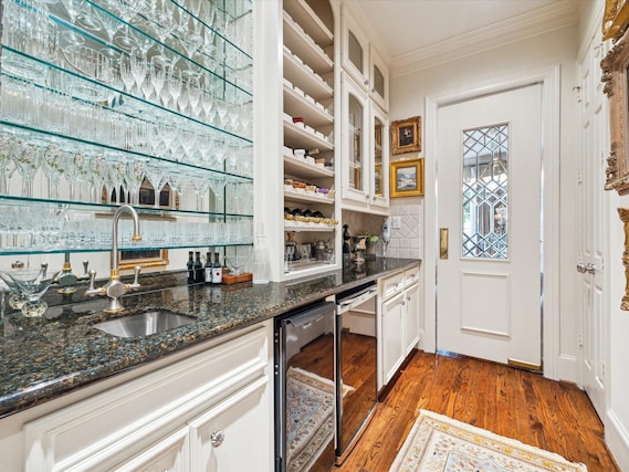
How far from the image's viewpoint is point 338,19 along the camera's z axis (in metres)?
2.03

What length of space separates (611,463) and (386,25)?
3179 mm

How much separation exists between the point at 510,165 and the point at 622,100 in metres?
1.28

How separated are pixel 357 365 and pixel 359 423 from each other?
14.1 inches

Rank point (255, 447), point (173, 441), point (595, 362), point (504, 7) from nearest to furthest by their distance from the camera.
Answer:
point (173, 441), point (255, 447), point (595, 362), point (504, 7)

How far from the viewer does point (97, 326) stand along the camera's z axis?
0.86 metres

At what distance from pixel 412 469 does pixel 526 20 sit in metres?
3.29

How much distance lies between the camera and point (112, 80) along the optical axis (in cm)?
110

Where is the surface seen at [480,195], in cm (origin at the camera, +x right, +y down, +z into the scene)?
(148, -37, 271)

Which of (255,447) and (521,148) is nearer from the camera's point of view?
(255,447)

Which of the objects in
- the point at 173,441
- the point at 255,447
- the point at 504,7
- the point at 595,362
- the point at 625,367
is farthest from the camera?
the point at 504,7

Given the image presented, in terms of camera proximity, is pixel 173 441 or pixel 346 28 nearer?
pixel 173 441

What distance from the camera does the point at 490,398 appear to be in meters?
2.10

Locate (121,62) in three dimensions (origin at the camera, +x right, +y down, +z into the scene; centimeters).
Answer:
(-77, -68, 113)

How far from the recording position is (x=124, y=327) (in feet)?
3.13

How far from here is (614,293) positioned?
1560mm

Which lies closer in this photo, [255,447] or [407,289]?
[255,447]

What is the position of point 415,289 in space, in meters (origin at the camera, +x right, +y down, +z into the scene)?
(0.91, 0.49, 2.74)

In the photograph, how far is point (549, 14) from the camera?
7.84ft

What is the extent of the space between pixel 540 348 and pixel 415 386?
1.13 metres

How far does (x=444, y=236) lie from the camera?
285cm

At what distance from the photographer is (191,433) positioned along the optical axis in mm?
767

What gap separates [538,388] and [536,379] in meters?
0.16
